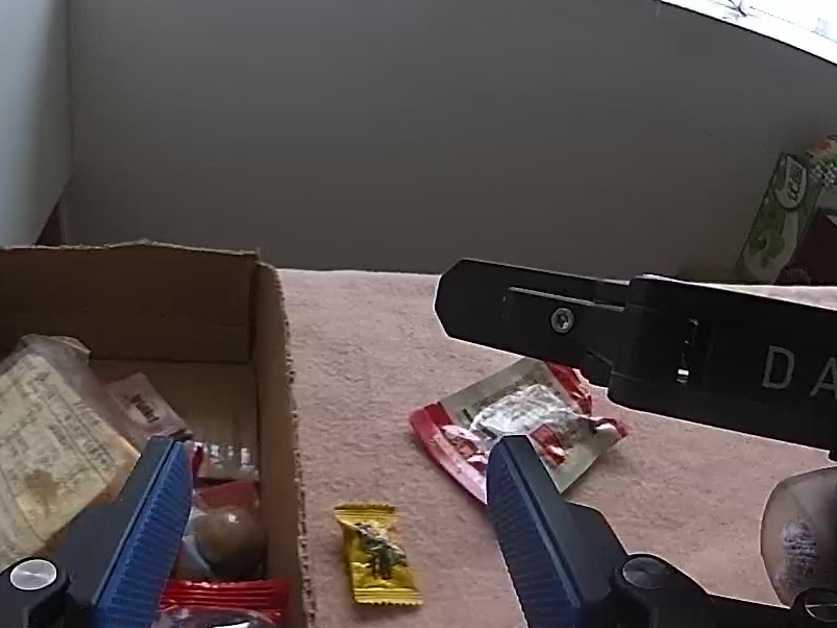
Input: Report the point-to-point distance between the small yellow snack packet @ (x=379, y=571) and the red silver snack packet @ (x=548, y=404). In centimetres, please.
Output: 13.4 cm
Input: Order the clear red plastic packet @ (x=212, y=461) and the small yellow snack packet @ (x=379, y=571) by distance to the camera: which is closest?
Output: The small yellow snack packet
